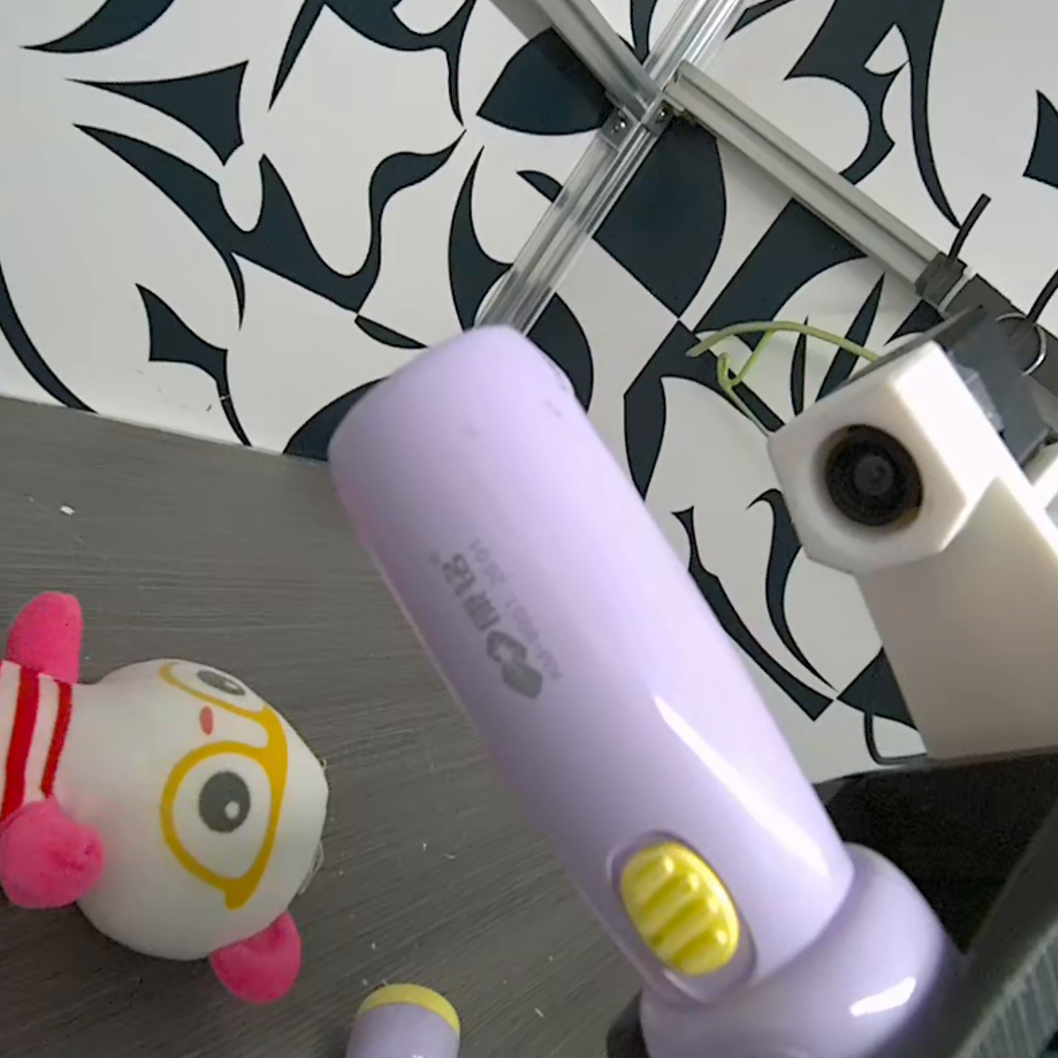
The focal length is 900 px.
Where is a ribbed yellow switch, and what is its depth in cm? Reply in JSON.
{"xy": [680, 906], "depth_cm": 11.0}
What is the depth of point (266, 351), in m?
0.752
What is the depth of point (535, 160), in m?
0.821
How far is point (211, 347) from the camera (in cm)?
70.9
